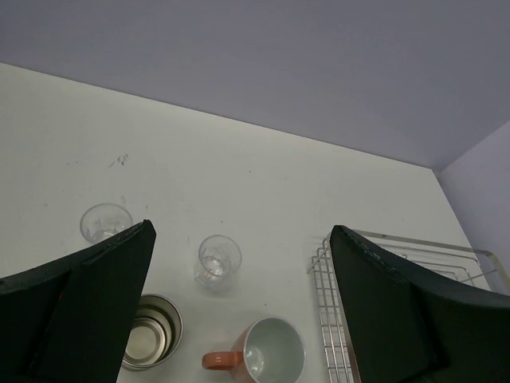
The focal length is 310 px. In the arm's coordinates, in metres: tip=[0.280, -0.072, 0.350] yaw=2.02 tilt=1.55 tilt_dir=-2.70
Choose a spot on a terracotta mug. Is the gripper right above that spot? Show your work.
Terracotta mug: at (268, 354)
Where the gripper would land: (147, 358)
Error right in the image ≈ 0.161 m
Error up in the image ≈ 0.016 m
Image right, in the arm's axes = (cos(yaw), sin(yaw)) = (cos(2.02), sin(2.02)) = (-0.434, 0.901)
Image up, in the arm's axes = (-sin(yaw), cos(yaw)) = (-0.901, -0.434)
Move = error right × image right + error up × image up = 0.161 × (-0.434, 0.901) + 0.016 × (-0.901, -0.434) = (-0.084, 0.138) m
New position = tip + move = (0.280, -0.072) + (-0.084, 0.138) = (0.196, 0.066) m
Length of the move = √((-0.084)² + 0.138²) = 0.162 m
Lined up (within 0.02 m)? 0.162 ≥ 0.02, so no
